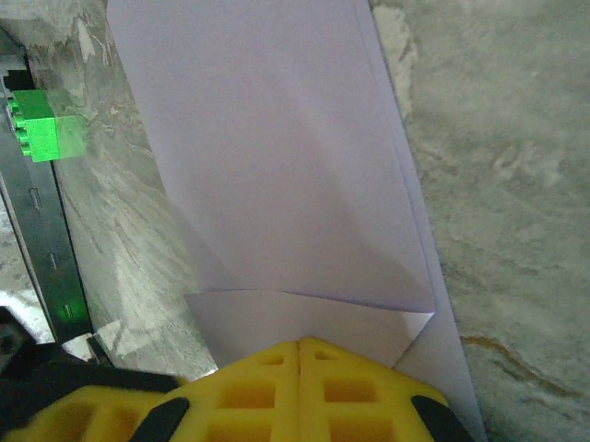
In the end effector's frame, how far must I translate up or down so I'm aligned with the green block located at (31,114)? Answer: up: 30 mm
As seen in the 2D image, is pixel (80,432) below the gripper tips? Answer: yes
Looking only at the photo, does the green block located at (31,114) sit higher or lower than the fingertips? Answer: higher
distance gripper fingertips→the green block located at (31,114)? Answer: roughly 292 mm
